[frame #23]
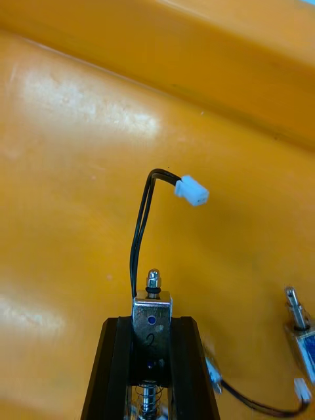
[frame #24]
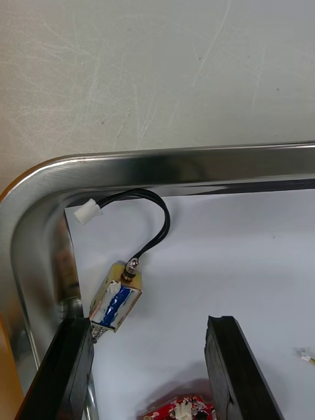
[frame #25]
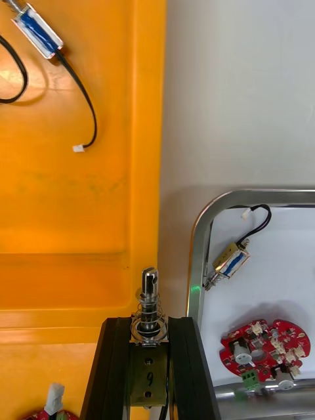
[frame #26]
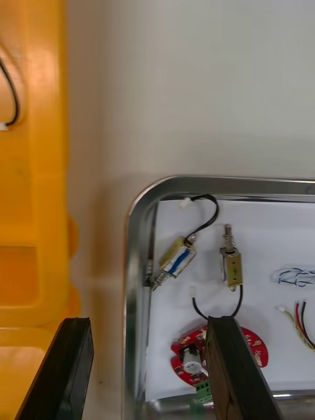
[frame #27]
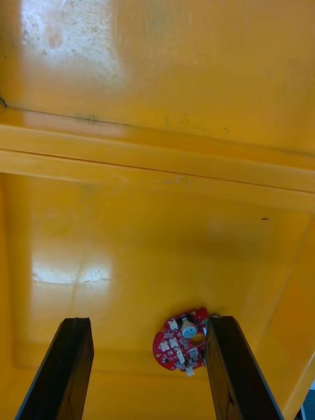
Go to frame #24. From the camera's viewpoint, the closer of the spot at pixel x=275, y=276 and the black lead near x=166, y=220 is the black lead near x=166, y=220.
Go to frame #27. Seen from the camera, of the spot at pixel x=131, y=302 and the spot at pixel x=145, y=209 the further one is the spot at pixel x=131, y=302.
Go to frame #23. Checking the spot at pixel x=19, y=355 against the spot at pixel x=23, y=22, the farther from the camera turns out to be the spot at pixel x=19, y=355.
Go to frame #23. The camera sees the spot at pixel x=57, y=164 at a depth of 15cm.
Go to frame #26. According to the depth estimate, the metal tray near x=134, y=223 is 18cm from the camera.
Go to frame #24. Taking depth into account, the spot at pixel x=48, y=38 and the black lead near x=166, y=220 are 9cm apart.
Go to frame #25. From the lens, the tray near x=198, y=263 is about 21cm away.
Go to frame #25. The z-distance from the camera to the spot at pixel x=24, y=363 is 26cm.
